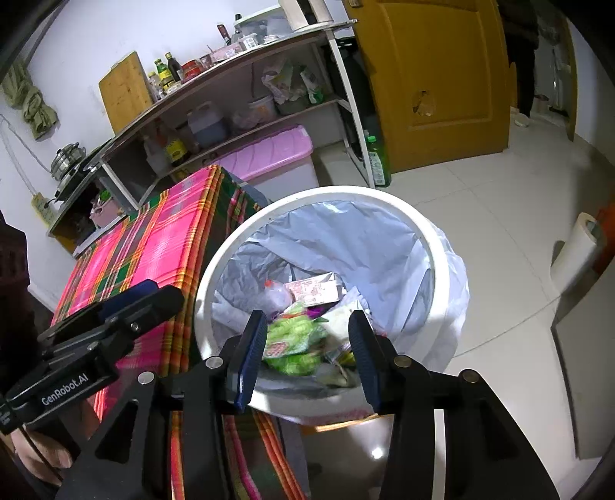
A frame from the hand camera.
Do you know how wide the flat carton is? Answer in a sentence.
The width across the flat carton works out to 3.6 cm.
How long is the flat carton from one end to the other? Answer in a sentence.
From one end to the other, the flat carton is roughly 6.4 cm.
